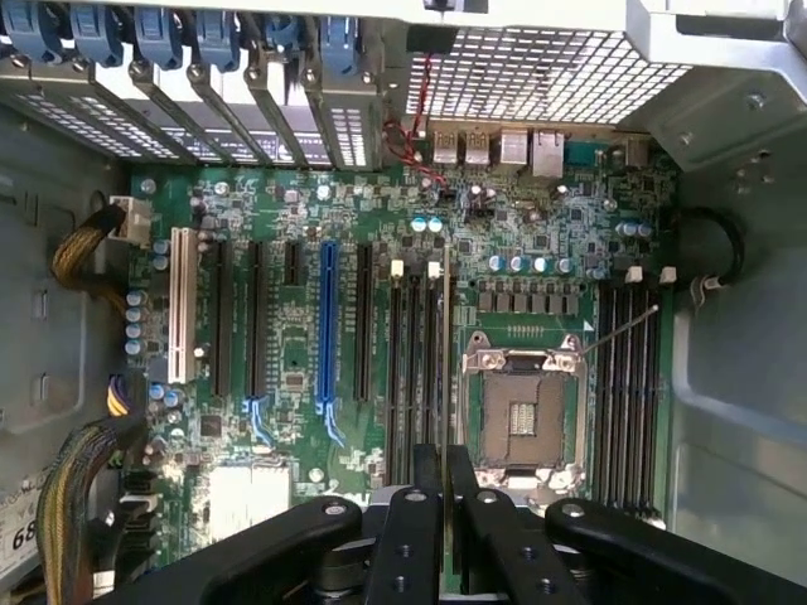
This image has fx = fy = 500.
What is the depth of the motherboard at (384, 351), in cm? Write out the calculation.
Real size ~ 32.0 cm
Endpoints: (128, 366), (669, 335)
Size in pixels = sqrt((669 - 128)**2 + (366 - 335)**2) = 542 px
Depth = focal length * real size / size in pixels = 500 * 32.0 / 542 = 29.5 cm
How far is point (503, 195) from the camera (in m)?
0.293
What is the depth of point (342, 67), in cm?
17.2
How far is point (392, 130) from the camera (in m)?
0.264
